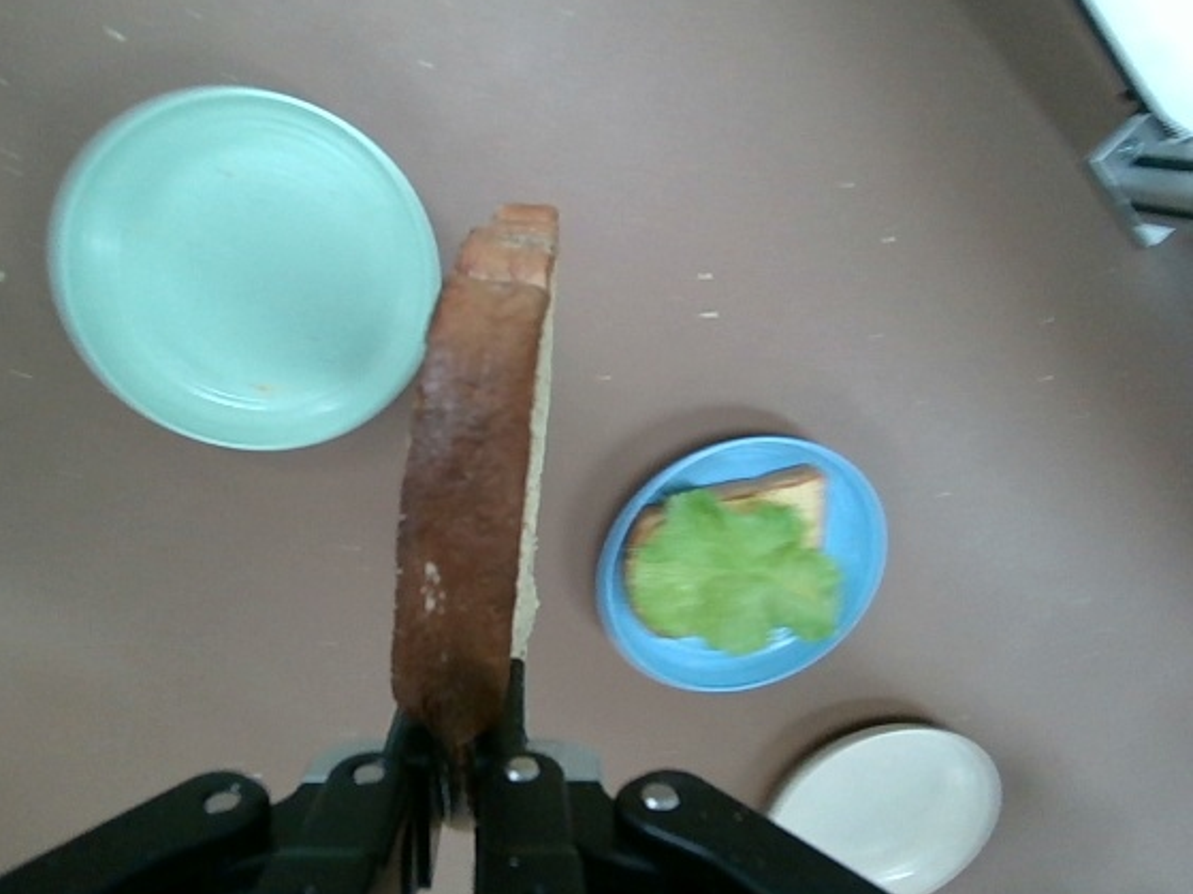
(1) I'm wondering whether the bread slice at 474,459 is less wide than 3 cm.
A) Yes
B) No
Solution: A
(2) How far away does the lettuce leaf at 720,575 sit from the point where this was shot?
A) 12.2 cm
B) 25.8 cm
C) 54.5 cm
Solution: C
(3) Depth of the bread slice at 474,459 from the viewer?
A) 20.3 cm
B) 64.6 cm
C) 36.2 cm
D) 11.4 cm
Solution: D
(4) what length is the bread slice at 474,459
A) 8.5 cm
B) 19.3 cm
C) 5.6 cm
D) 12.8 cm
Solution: A
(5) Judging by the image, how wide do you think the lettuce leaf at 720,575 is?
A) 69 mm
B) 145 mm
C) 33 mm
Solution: B
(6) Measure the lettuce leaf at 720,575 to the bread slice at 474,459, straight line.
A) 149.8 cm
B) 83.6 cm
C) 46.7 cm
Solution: C
